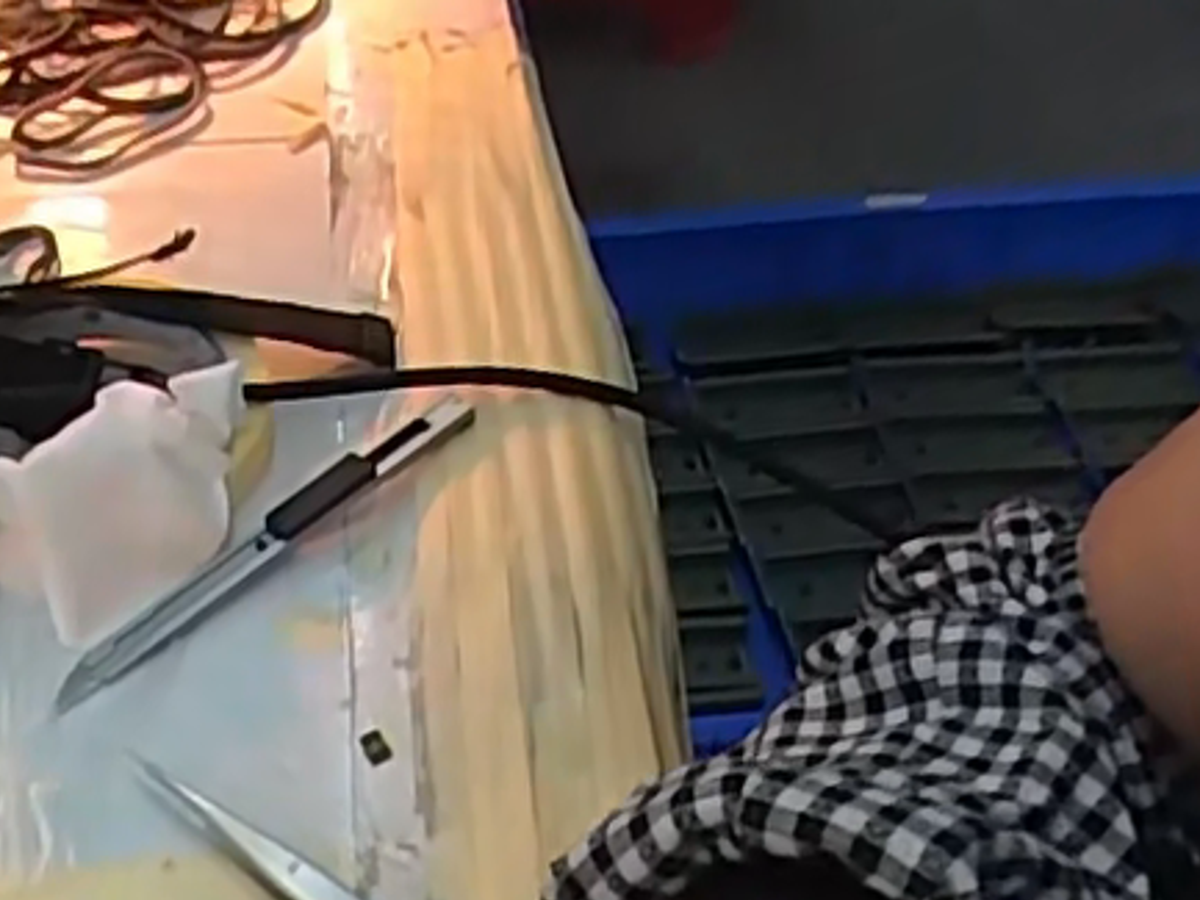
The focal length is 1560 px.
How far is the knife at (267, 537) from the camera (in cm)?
40.9
